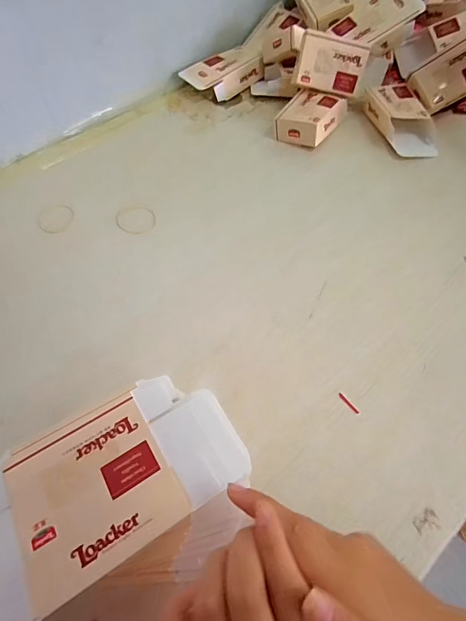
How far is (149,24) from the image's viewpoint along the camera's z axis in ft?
1.879

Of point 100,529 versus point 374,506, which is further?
point 374,506

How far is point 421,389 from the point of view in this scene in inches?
14.23

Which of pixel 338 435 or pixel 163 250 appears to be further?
pixel 163 250

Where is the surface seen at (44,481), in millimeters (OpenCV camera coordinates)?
(-131, 119, 258)

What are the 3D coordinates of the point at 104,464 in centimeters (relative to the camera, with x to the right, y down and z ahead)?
(-9.1, 10.9, 26.5)

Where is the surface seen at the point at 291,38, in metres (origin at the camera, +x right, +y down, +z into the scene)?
(0.094, -0.433, 0.592)

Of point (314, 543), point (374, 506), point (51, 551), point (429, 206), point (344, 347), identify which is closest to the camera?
point (314, 543)

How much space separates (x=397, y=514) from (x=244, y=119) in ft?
1.905

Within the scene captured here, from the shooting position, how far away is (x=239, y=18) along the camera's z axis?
0.653 metres

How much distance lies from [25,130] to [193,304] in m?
0.388

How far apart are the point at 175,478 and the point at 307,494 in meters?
0.122

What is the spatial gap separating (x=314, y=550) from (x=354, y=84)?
63.3 cm

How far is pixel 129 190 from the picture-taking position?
0.505 m

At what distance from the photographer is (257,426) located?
340mm

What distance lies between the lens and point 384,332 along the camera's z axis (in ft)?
1.296

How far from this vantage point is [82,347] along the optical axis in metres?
0.390

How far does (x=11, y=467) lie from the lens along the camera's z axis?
0.866 ft

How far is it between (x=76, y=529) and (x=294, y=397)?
0.207 meters

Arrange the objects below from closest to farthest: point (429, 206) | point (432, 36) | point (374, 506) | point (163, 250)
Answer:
point (374, 506) < point (163, 250) < point (429, 206) < point (432, 36)

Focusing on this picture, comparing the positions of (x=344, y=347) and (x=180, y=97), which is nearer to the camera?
(x=344, y=347)

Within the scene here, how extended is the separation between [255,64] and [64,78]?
12.47 inches

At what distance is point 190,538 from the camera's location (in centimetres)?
27.2
